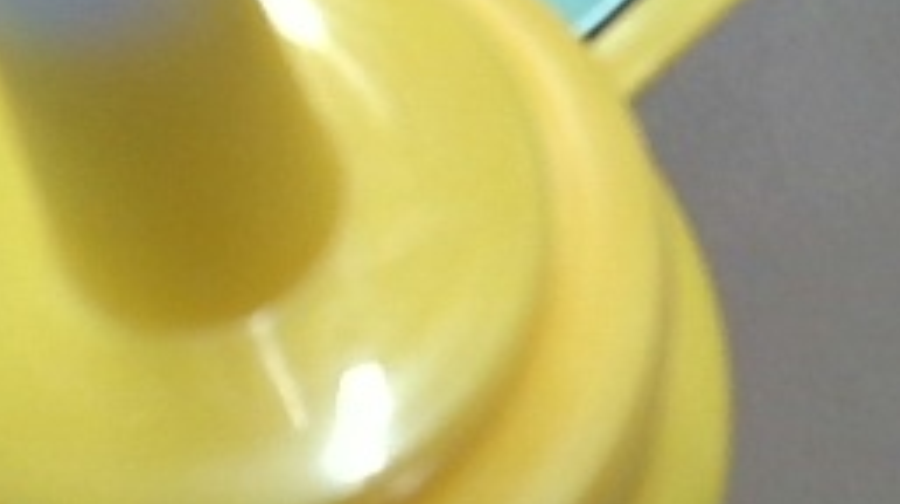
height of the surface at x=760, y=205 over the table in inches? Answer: 0.0 in
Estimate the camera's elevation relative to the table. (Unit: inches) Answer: 11.3 in
